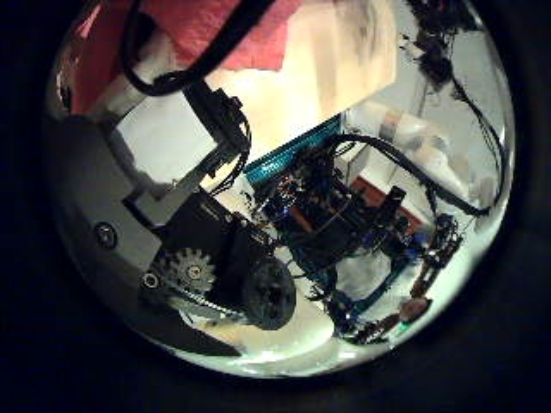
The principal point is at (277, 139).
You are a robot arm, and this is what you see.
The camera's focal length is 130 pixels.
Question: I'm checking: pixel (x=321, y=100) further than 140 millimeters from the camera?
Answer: yes

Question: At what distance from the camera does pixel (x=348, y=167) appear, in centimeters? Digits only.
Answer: 105.0

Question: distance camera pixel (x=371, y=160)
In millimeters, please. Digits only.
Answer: 1277

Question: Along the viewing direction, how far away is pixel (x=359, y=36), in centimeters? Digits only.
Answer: 22.0

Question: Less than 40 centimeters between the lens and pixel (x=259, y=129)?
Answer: yes

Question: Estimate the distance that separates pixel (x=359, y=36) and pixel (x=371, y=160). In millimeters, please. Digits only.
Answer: 1455

